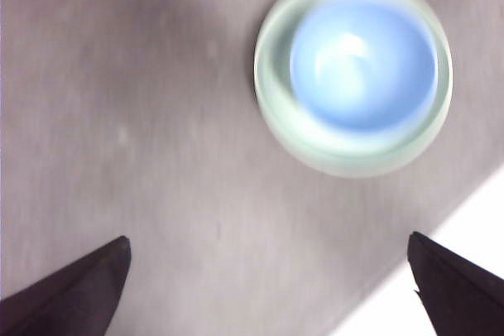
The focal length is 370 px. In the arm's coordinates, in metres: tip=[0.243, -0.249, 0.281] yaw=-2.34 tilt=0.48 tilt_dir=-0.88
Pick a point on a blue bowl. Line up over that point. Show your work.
Blue bowl: pixel (365, 60)
Spot straight below the gripper: (257, 213)
Offset right in the picture: about 0.112 m
Offset up in the picture: about 0.157 m
Picture right, in the arm's axes = (cos(yaw), sin(yaw)) = (cos(-2.34), sin(-2.34)) = (-0.696, -0.718)
Picture up, in the arm's axes = (-sin(yaw), cos(yaw)) = (0.718, -0.696)
Move = offset right * picture right + offset up * picture up = 0.112 * (-0.696, -0.718) + 0.157 * (0.718, -0.696) = (0.035, -0.190) m
New position = tip + move = (0.243, -0.249) + (0.035, -0.190) = (0.278, -0.439) m
Distance to move = sqrt(0.035^2 + (-0.190)^2) = 0.193 m
Lined up already (within 0.02 m)? 0.193 >= 0.02, so no
